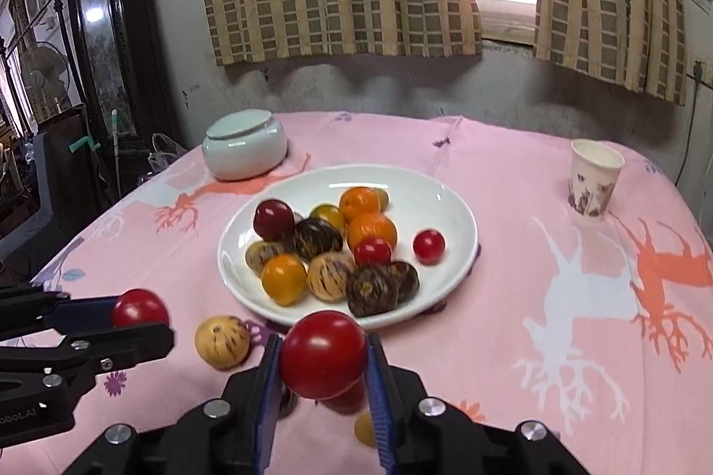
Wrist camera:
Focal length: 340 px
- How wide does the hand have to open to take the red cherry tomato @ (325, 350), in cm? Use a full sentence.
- To fit around the red cherry tomato @ (325, 350), the fingers should spread 2.8 cm.
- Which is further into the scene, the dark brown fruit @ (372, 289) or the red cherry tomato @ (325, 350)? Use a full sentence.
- For the dark brown fruit @ (372, 289) versus the red cherry tomato @ (325, 350), the deeper object is the dark brown fruit.
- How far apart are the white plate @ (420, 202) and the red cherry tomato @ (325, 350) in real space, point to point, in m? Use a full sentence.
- From the white plate @ (420, 202) to the red cherry tomato @ (325, 350) it is 0.306 m.
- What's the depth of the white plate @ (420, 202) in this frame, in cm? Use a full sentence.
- Looking through the camera, the white plate @ (420, 202) is about 37.5 cm away.
